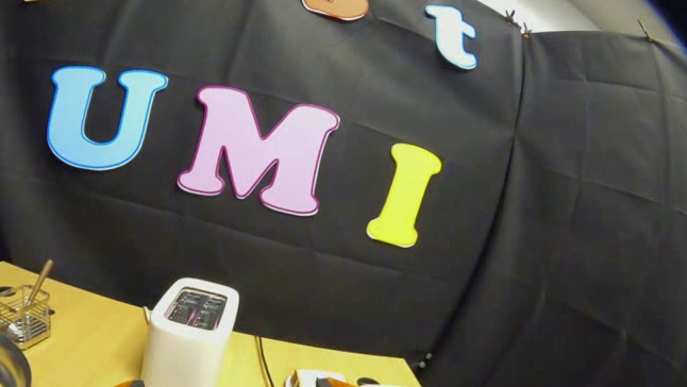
Where along the depth axis is the spot at (228, 36), counting from the camera (inches)?

33.3 in

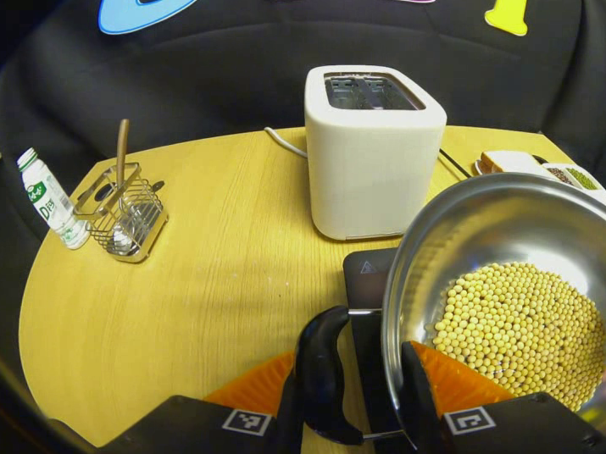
Where along the depth axis is the black induction cooktop at (365, 275), counting from the camera (inches)?

8.3 in

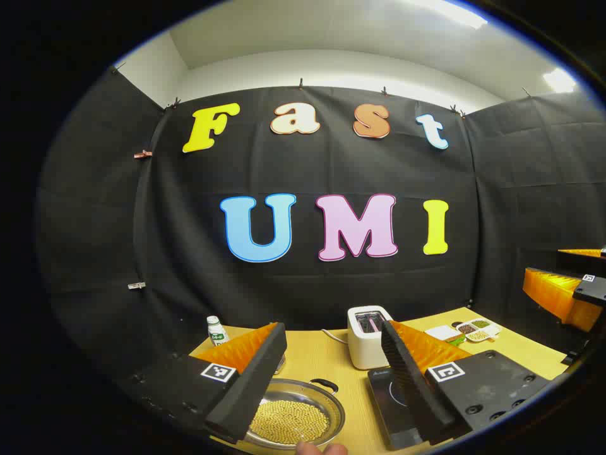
Where along the depth axis is the toaster at (367, 338), counting from the camera (inches)?

16.8 in

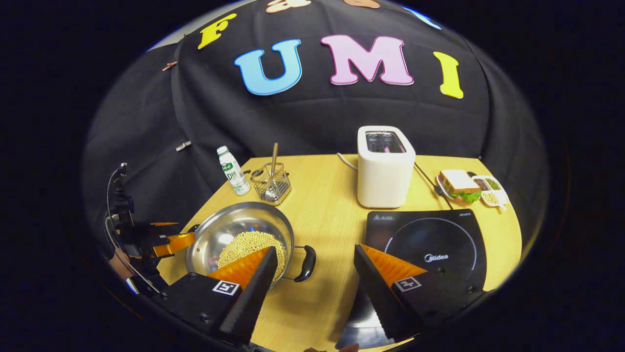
Where along the depth axis is the spot at (349, 156), counting from the camera (inches)?

26.0 in

